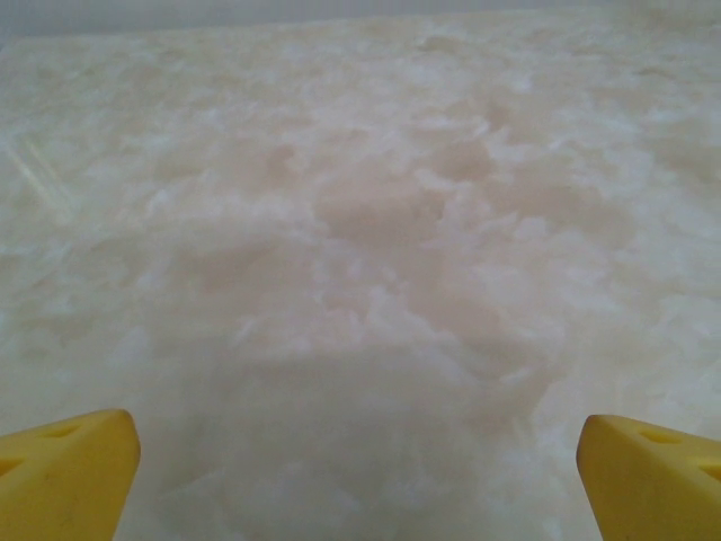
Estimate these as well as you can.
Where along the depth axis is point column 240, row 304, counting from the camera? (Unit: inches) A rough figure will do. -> about 8 in
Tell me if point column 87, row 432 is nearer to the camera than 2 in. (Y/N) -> N
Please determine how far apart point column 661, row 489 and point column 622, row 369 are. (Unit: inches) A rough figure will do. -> about 5 in
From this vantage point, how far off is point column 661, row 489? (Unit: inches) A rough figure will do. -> about 3 in
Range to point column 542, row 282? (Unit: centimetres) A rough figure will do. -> about 21 cm
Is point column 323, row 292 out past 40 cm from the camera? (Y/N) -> N
